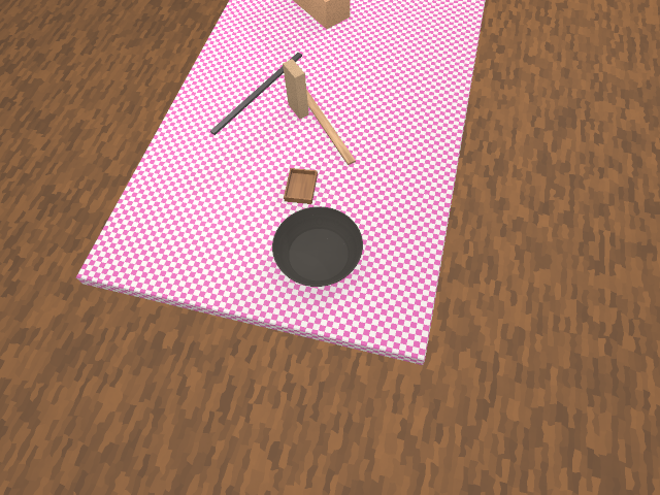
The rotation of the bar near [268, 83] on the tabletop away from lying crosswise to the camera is 53°.
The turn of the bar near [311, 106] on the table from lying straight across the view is 63°.
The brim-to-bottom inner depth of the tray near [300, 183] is 0.012 meters.
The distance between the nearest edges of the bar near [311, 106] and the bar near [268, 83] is 0.012 meters.
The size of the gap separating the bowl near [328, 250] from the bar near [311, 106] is 0.139 meters.
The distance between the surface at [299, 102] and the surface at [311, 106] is 0.056 meters.
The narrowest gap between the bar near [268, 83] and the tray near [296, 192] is 0.191 meters.
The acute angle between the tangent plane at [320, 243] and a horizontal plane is 0°.
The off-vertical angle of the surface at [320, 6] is 0°.
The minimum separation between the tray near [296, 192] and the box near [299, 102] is 0.140 meters.
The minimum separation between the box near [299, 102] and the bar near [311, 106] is 0.010 meters.
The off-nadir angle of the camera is 29°.
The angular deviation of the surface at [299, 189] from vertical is 90°.
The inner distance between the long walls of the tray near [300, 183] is 0.048 meters.
